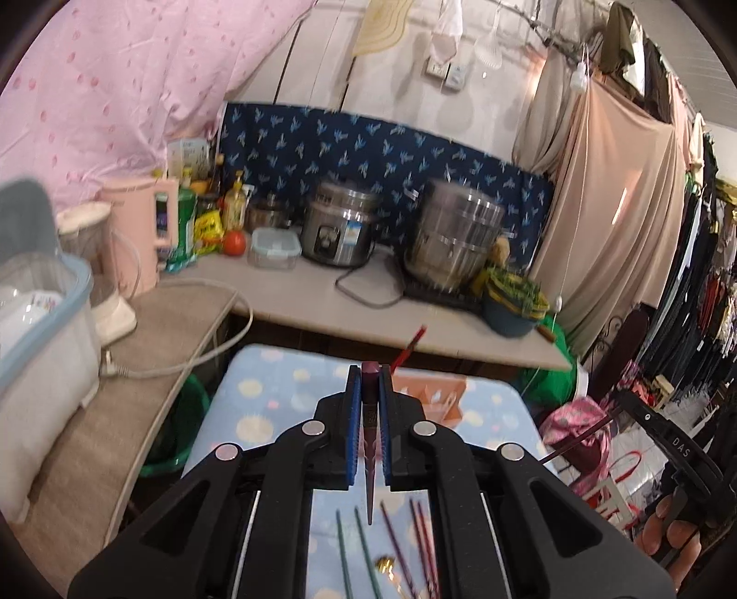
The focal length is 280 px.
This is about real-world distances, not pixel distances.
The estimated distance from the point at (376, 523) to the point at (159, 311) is 55.0 cm.
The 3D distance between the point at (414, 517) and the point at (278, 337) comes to 56.3 cm.
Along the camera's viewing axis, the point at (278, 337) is 73.6 cm out.
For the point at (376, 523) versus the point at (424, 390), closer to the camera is the point at (376, 523).
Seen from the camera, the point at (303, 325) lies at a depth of 63.7 cm.
